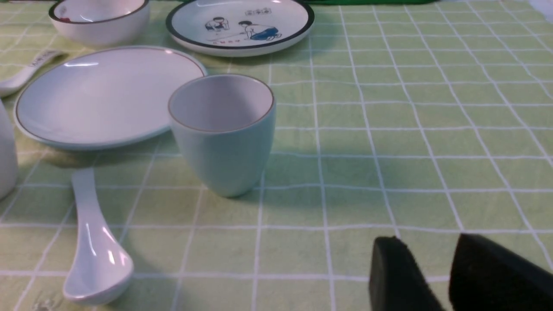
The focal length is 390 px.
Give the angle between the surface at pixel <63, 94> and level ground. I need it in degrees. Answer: 14 deg
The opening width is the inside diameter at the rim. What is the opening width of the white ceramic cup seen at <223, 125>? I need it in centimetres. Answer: 6.9 centimeters
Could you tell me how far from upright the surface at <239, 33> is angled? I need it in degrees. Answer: 89 deg
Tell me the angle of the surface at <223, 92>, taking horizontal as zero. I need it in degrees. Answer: 79 deg
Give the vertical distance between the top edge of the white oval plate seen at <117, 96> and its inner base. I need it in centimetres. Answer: 1.6 centimeters
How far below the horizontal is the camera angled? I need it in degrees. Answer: 41 deg
